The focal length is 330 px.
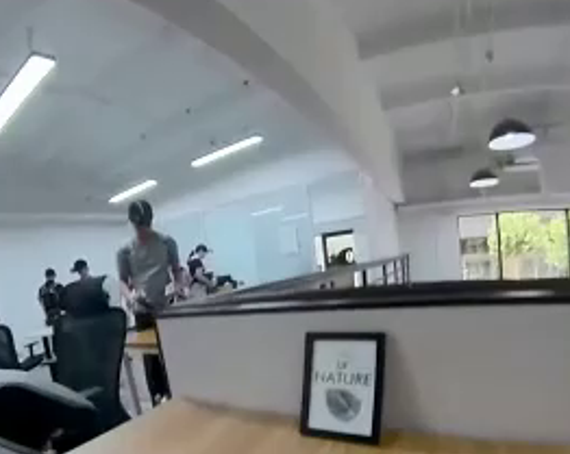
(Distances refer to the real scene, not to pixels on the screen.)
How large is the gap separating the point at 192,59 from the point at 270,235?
2953mm

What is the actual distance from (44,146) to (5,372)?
19.406ft

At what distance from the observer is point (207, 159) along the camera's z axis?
5.121 meters

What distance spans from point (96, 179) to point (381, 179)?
217.00 inches

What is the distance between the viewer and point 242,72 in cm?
454.3

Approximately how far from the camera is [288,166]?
5844mm

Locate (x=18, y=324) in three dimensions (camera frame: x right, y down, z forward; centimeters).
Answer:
(-464.2, 143.0, 441.2)

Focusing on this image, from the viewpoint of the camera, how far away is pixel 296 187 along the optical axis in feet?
18.832

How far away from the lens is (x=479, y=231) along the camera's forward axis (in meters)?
6.523

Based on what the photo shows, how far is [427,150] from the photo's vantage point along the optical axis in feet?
23.213

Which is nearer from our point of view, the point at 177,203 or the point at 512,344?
the point at 512,344

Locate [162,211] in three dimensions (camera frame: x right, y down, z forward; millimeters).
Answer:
(-2442, -391, 6510)

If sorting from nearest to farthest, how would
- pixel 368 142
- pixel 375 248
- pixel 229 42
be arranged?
pixel 229 42 < pixel 368 142 < pixel 375 248

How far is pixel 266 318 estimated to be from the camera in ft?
2.225

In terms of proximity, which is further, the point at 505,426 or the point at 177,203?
the point at 177,203

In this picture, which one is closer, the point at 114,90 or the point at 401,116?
the point at 114,90

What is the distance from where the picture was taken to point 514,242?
6279 mm

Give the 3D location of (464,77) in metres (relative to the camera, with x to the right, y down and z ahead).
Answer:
(2.669, -2.330, 4.918)

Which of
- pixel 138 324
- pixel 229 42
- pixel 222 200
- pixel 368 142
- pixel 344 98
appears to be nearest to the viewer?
pixel 229 42

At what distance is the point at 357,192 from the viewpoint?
569.3 centimetres

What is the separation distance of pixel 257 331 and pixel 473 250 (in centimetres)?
696.7

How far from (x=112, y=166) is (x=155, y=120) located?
5.972 feet

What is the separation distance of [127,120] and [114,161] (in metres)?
1.555
